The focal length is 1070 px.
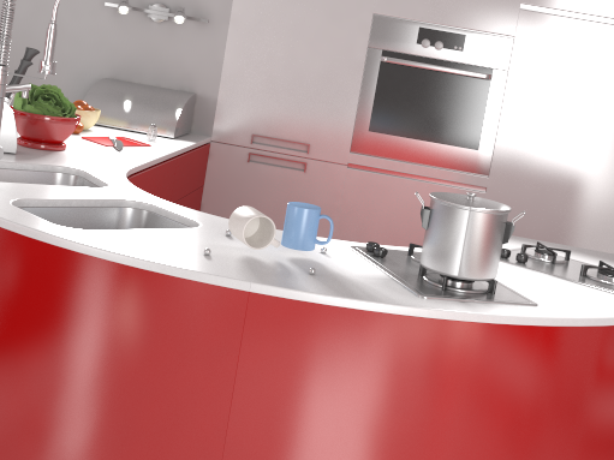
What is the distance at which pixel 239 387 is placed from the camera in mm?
2237

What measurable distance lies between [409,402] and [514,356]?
254mm

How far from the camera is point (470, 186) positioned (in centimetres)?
452

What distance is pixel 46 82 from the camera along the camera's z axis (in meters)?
4.64

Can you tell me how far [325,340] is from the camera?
7.25ft

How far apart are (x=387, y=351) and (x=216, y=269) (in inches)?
15.5

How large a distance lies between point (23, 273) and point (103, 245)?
0.21 meters

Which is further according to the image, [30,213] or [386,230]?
[386,230]

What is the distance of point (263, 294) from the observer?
220cm

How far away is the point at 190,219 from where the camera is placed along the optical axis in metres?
2.75

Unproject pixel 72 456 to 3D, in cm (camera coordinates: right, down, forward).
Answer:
(-50, 49, 235)

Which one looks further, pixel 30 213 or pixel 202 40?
pixel 202 40

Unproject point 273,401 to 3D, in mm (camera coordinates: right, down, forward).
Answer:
(-68, 352, 2235)

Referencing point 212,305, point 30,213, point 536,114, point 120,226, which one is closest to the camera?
point 212,305

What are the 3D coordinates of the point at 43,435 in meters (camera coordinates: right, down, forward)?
(-0.57, 0.44, 2.38)

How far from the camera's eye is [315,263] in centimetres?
247

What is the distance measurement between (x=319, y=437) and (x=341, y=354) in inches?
7.2

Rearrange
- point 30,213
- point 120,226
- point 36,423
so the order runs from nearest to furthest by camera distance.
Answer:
1. point 36,423
2. point 30,213
3. point 120,226

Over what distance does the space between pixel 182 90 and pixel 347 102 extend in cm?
72

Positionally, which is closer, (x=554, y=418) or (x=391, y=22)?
(x=554, y=418)

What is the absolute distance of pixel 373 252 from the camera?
267 centimetres

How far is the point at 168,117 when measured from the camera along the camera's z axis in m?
4.31

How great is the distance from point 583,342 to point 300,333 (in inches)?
25.8
